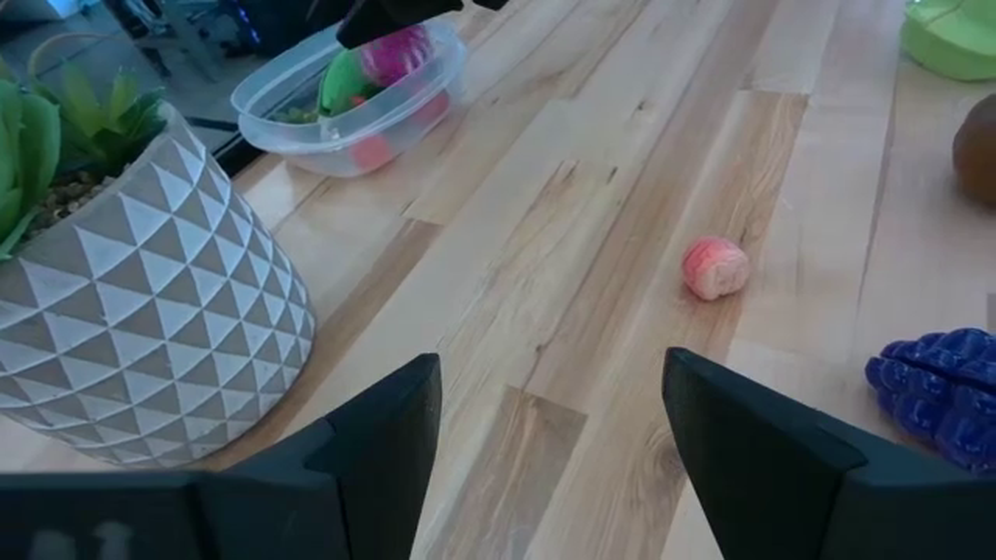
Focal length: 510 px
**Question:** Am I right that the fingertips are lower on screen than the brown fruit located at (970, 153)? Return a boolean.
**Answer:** true

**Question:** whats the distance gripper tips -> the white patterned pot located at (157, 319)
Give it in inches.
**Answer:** 6.4 in

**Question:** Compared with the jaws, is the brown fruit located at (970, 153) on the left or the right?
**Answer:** right

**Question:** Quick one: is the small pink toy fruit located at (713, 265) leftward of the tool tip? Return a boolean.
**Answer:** false

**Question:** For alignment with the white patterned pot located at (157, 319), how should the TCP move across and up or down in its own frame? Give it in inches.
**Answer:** left: 5.6 in, down: 0.9 in

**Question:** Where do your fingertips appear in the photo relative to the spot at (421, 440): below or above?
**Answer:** above

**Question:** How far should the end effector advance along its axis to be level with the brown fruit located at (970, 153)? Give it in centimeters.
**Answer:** 13.9 cm

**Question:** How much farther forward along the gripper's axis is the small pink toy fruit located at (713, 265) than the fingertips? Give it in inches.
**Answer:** 4.6 in

